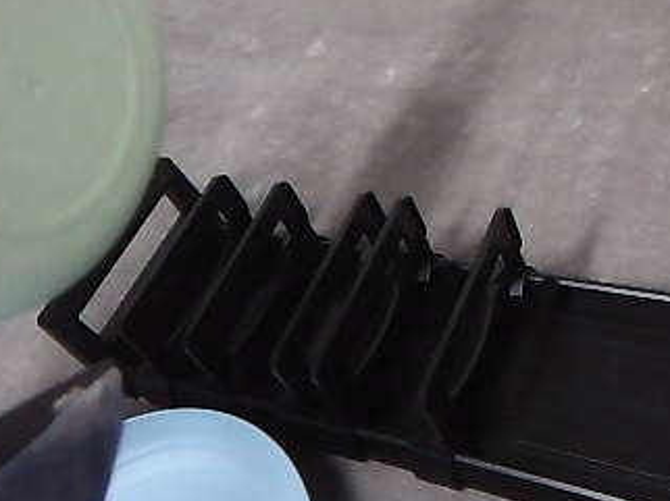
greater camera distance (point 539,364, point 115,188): point 539,364
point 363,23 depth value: 714 mm
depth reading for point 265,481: 476 mm
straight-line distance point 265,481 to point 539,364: 148 mm
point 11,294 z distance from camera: 365 mm
